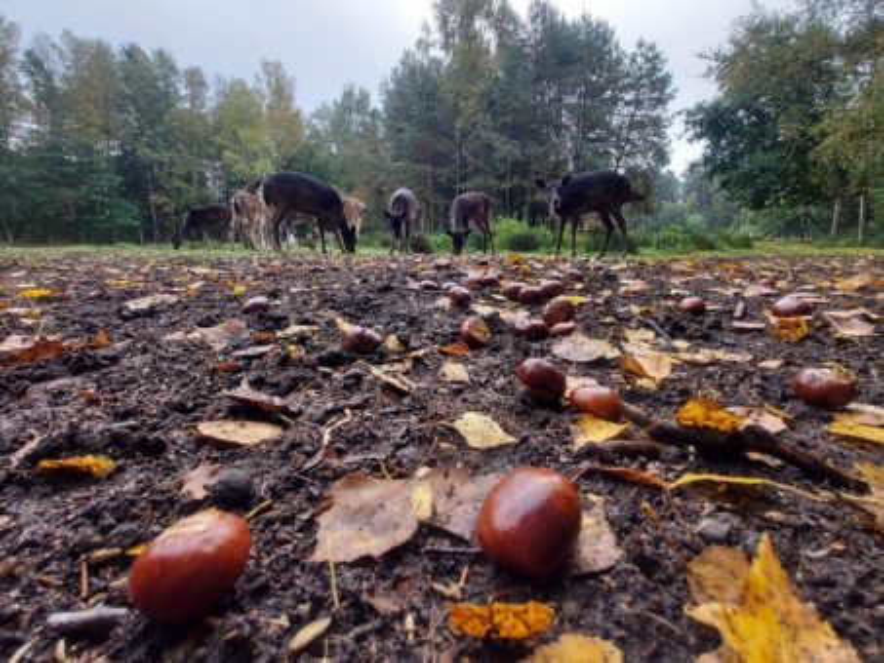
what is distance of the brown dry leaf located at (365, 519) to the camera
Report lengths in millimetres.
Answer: I'd say 168 millimetres.
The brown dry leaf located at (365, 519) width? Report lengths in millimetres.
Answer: Around 34 millimetres across.
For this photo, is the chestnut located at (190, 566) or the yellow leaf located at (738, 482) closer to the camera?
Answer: Pretty sure it's the chestnut.
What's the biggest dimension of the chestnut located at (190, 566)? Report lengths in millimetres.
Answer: I'd guess 32 millimetres.
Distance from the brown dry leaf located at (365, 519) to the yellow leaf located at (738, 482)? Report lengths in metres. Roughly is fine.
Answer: Somewhere around 0.11 metres.
